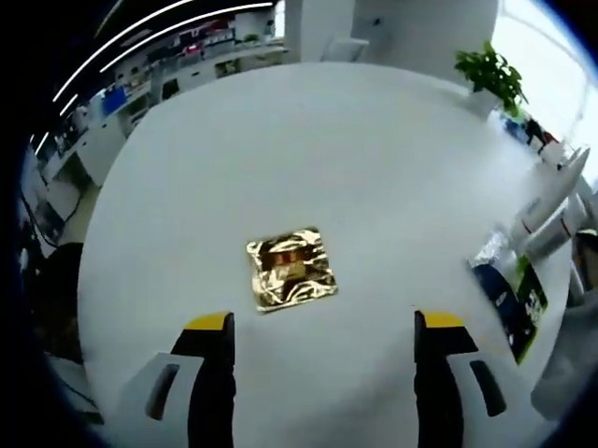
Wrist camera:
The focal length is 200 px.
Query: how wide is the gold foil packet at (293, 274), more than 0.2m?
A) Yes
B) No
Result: B
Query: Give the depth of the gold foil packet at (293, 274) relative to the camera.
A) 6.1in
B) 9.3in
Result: A
